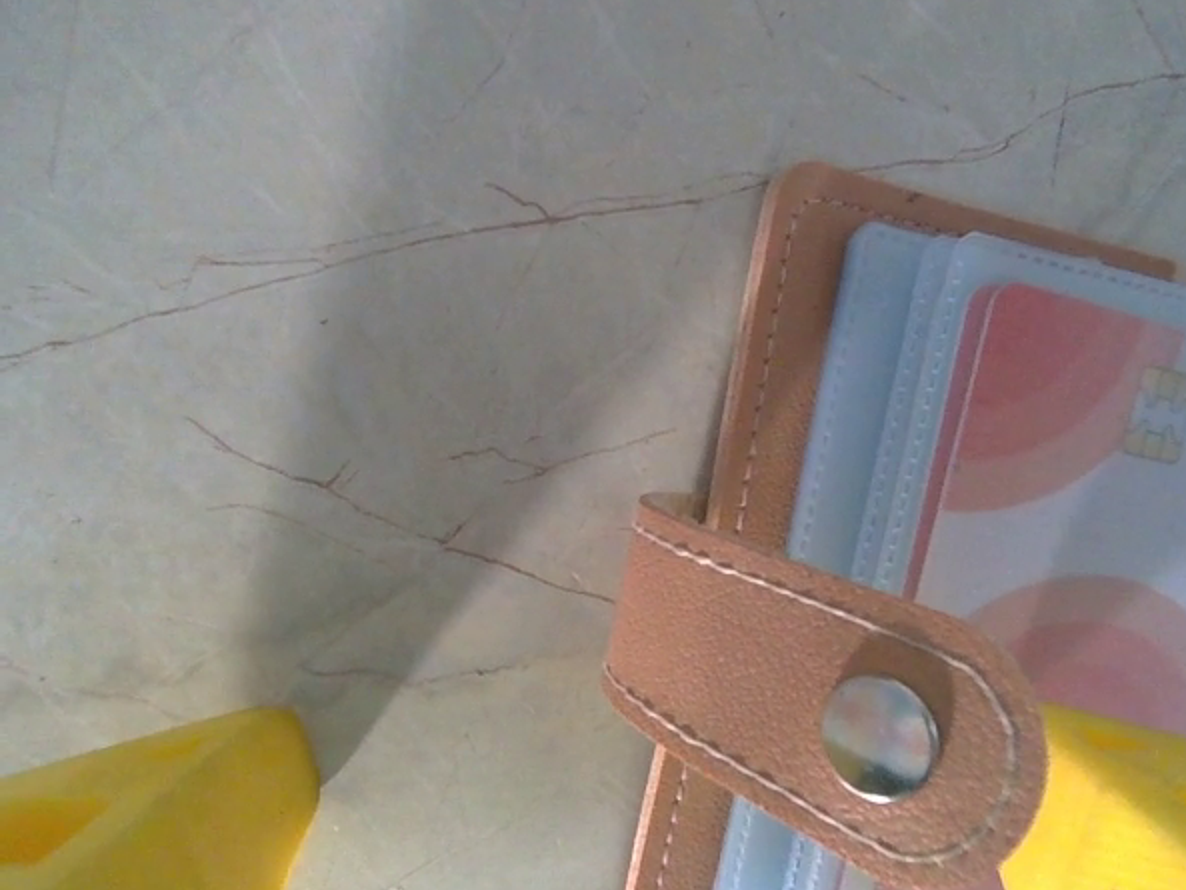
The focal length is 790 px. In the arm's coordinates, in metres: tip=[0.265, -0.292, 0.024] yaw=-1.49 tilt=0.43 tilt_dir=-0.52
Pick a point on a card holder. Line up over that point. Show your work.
Card holder: pixel (723, 617)
Spot straight below the gripper: (620, 718)
Error right in the image: about 0.004 m
Error up in the image: about 0.021 m
Image right, in the arm's axes = (cos(yaw), sin(yaw)) = (cos(-1.49), sin(-1.49)) = (0.081, -0.997)
Image up, in the arm's axes = (-sin(yaw), cos(yaw)) = (0.997, 0.081)
Move = error right * image right + error up * image up = 0.004 * (0.081, -0.997) + 0.021 * (0.997, 0.081) = (0.021, -0.002) m
Target = tip + move = (0.265, -0.292) + (0.021, -0.002) = (0.286, -0.294) m
Length of the move = sqrt(0.021^2 + (-0.002)^2) = 0.021 m
Lined up to begin with (within 0.02 m)? 0.021 >= 0.02, so no
